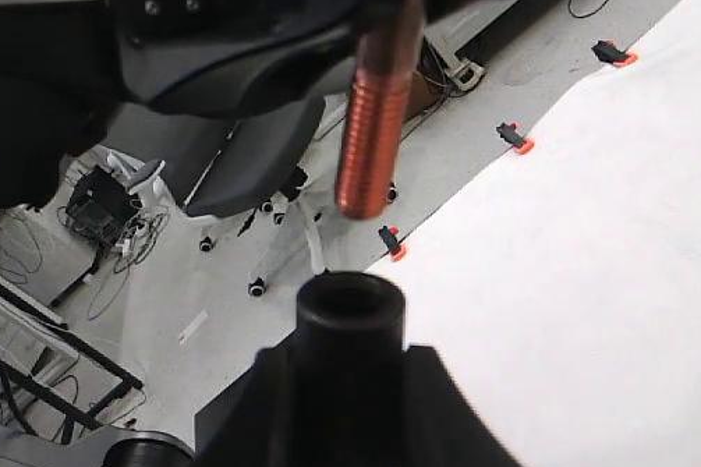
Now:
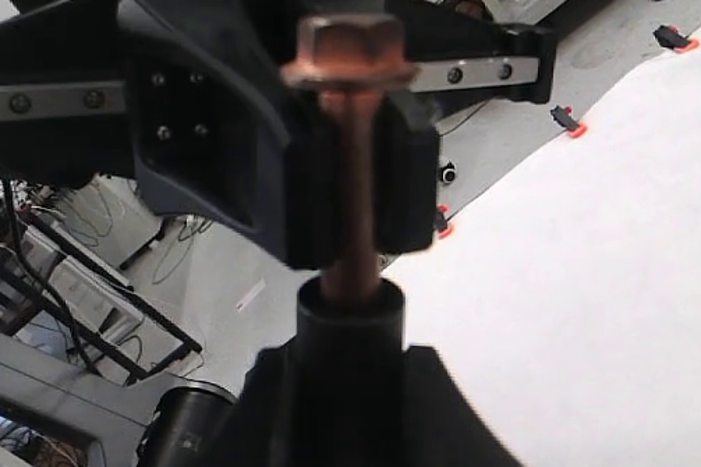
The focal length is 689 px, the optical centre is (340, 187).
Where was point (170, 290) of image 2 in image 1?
[106, 326]
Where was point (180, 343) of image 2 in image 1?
[119, 381]
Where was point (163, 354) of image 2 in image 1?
[102, 394]
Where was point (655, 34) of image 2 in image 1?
[594, 49]
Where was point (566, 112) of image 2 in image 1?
[512, 128]
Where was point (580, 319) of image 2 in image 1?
[544, 339]
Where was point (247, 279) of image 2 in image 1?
[188, 310]
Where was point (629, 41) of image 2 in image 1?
[556, 57]
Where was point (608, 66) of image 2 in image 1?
[538, 82]
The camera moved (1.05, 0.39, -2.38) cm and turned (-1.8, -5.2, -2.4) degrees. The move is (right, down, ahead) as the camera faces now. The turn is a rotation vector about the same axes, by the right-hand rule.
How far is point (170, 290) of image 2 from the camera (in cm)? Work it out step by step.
In image 1: (106, 326)
Lens distortion: small
With the camera's turn undone = (106, 326) rotated by (1.8, 5.2, 2.4) degrees = (170, 292)
Parallax in y = 292 - 290 = 2 px, too small to triangulate
Depth by eye ≈ 349.3 cm
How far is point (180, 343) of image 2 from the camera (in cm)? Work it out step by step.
In image 1: (119, 381)
Lens distortion: small
With the camera's turn undone = (119, 381) rotated by (1.8, 5.2, 2.4) degrees = (180, 346)
Parallax in y = 346 - 343 = 3 px, too small to triangulate
Depth by eye ≈ 291.3 cm
